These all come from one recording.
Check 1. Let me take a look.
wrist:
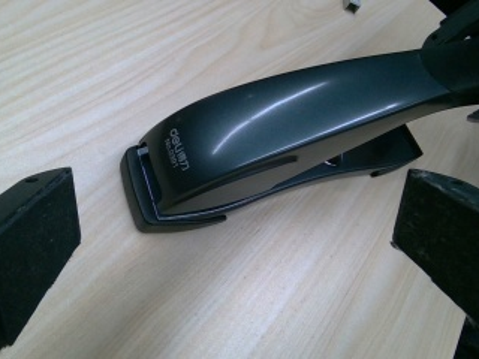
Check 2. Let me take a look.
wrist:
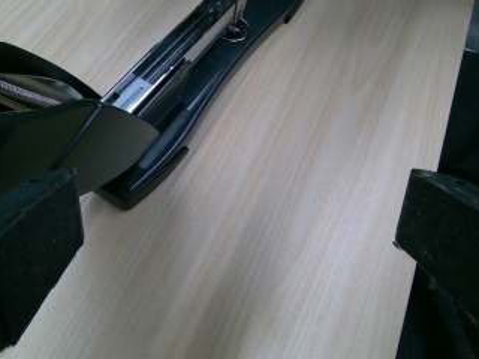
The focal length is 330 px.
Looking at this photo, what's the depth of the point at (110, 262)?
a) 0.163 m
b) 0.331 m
a
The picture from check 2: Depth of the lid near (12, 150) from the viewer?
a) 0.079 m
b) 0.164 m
a
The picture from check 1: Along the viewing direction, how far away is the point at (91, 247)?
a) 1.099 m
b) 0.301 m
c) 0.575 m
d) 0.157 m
d
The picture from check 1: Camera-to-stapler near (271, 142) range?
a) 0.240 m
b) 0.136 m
b
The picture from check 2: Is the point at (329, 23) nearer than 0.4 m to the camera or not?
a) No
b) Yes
b
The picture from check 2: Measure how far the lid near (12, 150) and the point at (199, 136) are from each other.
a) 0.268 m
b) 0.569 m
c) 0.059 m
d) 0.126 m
d
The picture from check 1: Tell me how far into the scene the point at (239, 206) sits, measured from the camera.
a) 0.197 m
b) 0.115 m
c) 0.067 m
a
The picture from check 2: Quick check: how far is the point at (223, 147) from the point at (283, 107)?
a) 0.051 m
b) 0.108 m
a
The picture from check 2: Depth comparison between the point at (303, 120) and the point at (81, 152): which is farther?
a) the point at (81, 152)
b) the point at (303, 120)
b
